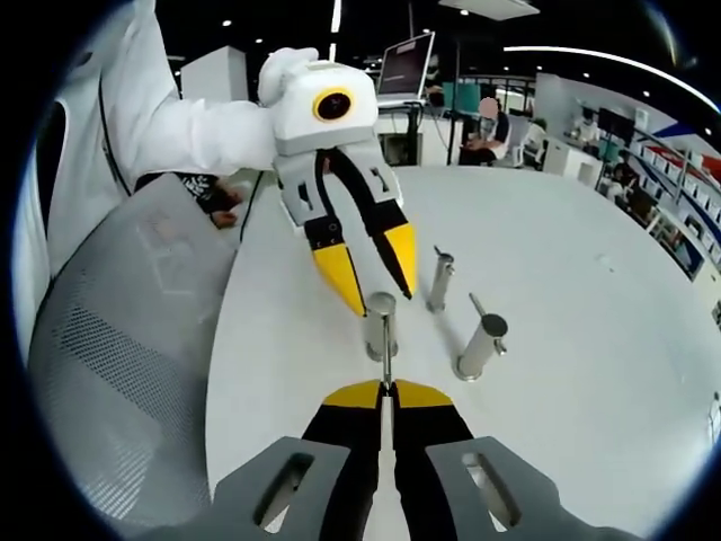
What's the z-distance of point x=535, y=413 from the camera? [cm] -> Roughly 14.1 centimeters.
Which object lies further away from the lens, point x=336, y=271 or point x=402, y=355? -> Farther: point x=402, y=355
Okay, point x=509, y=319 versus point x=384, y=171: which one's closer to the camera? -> It looks like point x=384, y=171 is nearer.
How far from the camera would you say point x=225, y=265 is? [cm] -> Estimated at 29.2 centimeters.
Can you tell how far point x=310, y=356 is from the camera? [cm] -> The depth is 19.4 centimeters.
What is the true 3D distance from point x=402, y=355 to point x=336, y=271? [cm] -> About 9.8 centimeters, straight-line.
